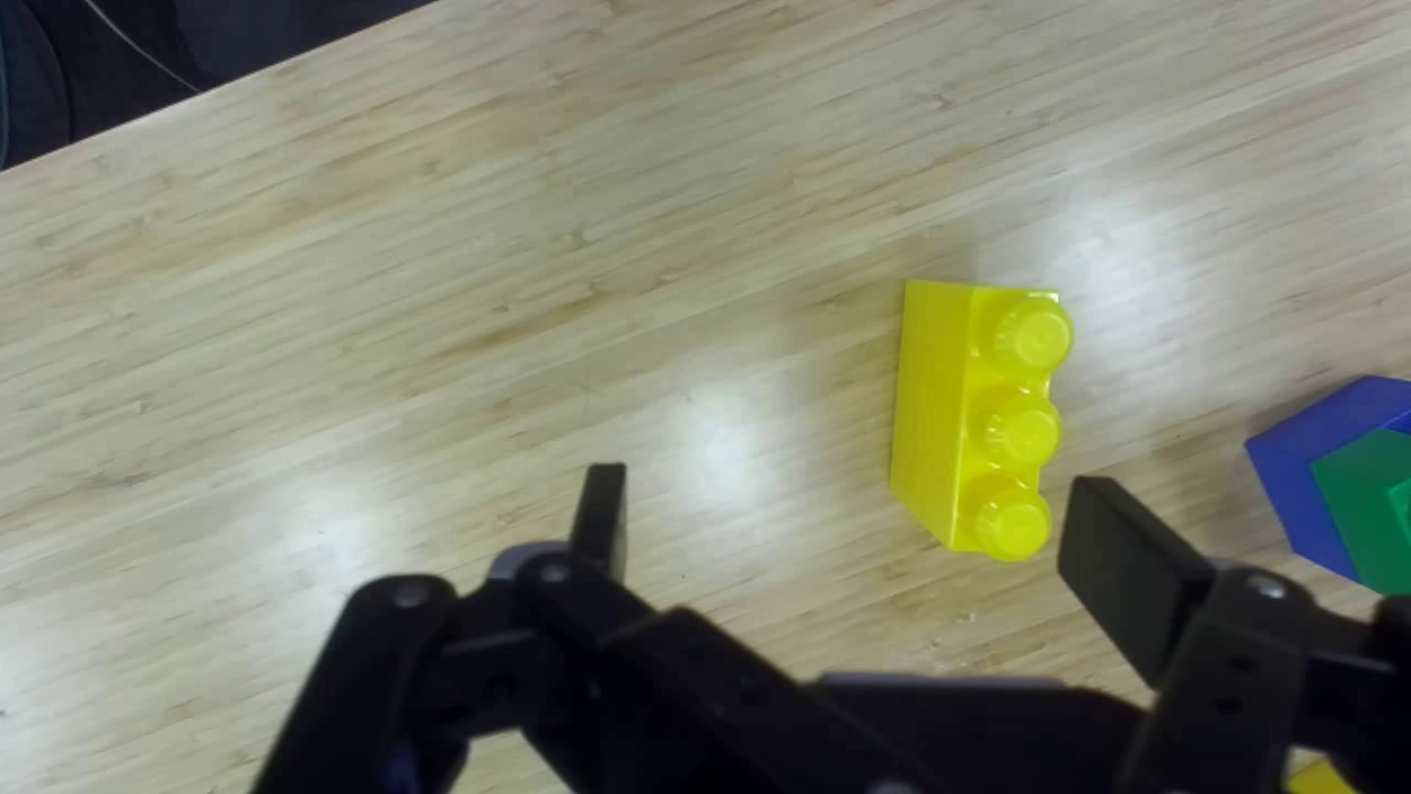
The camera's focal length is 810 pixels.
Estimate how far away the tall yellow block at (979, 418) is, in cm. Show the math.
Actual span ≈ 9.4 cm
Opposite edges: (969, 550), (991, 287)
Span in the image = √((991 - 969)² + (550 - 287)²) = 264 px
Depth = focal length · actual span / span in the image = 810 · 9.4 / 264 = 28.8 cm
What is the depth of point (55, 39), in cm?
105.9
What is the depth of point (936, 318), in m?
0.312
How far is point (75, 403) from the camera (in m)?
0.353
